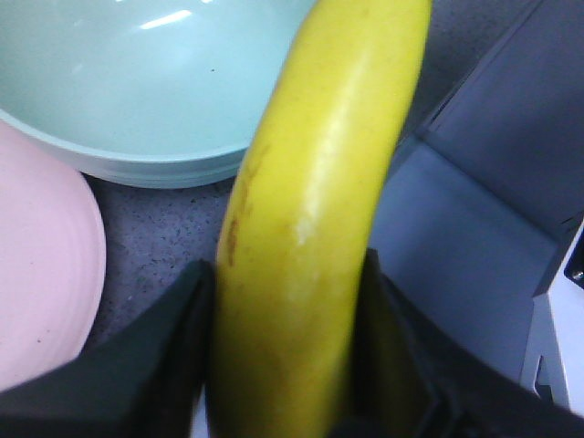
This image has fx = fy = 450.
Depth-wise, point <495, 314> or the banana at <310, 210>: which comes first?

The banana at <310, 210>

